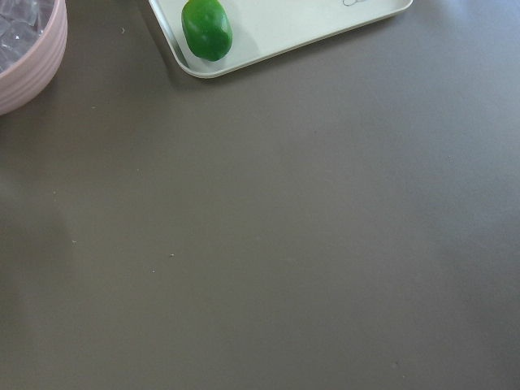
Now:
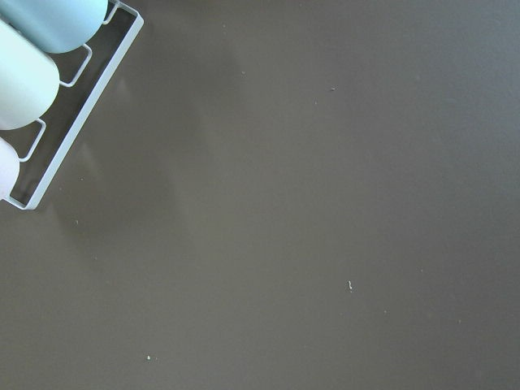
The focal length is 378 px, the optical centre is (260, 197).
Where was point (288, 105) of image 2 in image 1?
[122, 275]
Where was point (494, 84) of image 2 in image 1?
[331, 241]
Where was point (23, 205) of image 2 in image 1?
out of view
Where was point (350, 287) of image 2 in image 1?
out of view
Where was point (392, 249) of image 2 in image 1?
out of view
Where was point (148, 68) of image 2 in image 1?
out of view
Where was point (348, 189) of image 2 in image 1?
[191, 367]
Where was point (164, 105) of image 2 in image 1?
out of view
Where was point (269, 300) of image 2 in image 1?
out of view
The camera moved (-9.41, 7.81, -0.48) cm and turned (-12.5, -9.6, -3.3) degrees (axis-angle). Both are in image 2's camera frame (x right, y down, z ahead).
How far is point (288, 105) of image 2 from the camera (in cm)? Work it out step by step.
In image 1: (122, 275)
Lens distortion: small
Without the rotation = (122, 275) rotated by (12.5, 9.6, 3.3) degrees = (191, 184)
Shift in x = 191 - 288 = -97 px
Pixels from centre = 191 - 260 = -69 px
Depth = (focal length × move right - pixels from centre × move ahead) / shift = (378 × (-9.41) - (-69) × (-0.48)) / (-97) = (-3556.98 - 33.12) / (-97) = -3590.1 / (-97) = 37.0 cm
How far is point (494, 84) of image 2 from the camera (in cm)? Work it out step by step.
In image 1: (331, 241)
Lens distortion: small
Without the rotation = (331, 241) rotated by (12.5, 9.6, 3.3) degrees = (399, 164)
Shift in x = 399 - 494 = -95 px
Pixels from centre = 399 - 260 = 139 px
Depth = (focal length × move right - pixels from centre × move ahead) / shift = (378 × (-9.41) - 139 × (-0.48)) / (-95) = (-3556.98 - (-66.72)) / (-95) = -3490.26 / (-95) = 36.7 cm
